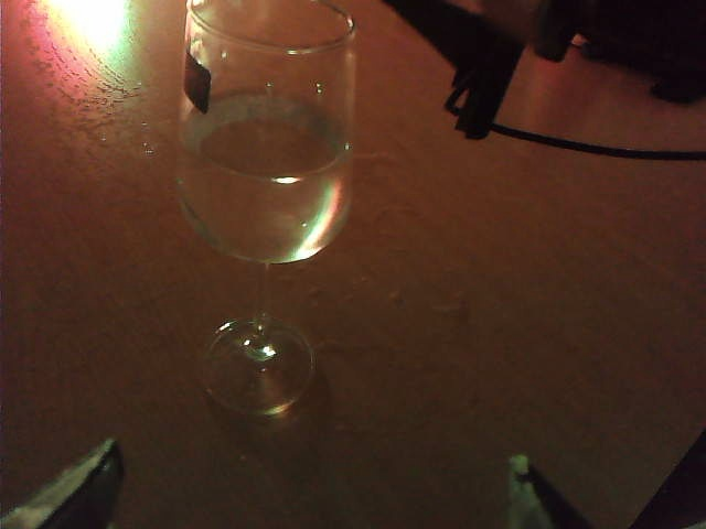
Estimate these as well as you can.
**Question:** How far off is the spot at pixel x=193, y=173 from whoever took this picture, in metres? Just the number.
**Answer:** 0.20

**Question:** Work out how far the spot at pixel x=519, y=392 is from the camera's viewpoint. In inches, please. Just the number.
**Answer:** 14

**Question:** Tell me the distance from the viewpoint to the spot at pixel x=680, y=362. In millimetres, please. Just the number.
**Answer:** 398

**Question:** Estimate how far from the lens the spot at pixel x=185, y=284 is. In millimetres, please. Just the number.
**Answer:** 373

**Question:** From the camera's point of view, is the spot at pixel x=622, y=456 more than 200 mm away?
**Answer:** yes

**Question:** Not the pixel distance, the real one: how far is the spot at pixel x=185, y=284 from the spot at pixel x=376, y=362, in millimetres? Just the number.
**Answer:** 153

